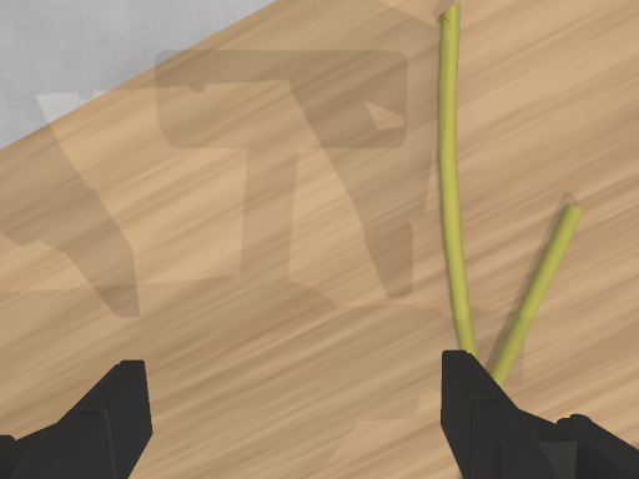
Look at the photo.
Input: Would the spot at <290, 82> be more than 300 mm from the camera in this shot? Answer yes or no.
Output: No.
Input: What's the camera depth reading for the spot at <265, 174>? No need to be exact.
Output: 179 mm.
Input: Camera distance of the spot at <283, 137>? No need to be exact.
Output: 177 mm.
